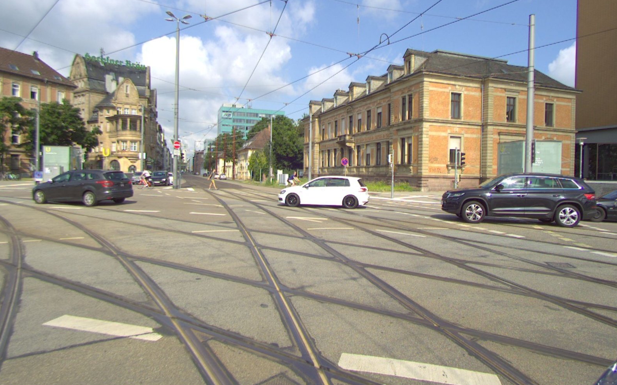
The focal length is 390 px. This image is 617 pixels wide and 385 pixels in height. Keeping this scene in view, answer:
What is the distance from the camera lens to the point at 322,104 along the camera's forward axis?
2455 inches

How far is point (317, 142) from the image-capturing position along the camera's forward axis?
63.4m

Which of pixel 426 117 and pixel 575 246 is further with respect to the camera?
pixel 426 117

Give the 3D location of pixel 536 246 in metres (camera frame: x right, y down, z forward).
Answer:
(4.87, 1.11, 8.27)

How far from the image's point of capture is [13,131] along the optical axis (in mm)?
53945

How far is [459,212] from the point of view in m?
12.9

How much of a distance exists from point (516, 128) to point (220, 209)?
33962 mm

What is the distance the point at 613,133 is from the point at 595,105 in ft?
13.1

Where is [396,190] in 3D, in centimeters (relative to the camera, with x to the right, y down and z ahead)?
(786, -17, 3463)

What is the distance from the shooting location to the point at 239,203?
18.0 meters

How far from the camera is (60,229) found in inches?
367

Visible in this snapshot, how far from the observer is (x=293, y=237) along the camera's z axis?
346 inches

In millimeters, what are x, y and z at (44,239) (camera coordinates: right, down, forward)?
(-5418, 926, 8003)

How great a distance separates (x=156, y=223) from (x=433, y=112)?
30641 mm

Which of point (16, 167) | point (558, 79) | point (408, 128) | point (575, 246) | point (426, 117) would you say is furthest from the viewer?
point (16, 167)

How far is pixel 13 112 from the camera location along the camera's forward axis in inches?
2177

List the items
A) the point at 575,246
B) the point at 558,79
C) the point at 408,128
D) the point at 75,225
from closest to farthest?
the point at 575,246
the point at 75,225
the point at 408,128
the point at 558,79

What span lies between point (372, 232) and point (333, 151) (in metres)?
48.7

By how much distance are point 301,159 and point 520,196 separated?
66965mm

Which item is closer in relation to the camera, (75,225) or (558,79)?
(75,225)

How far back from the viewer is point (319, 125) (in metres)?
63.4

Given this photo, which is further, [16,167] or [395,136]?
[16,167]

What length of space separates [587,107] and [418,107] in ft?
92.5
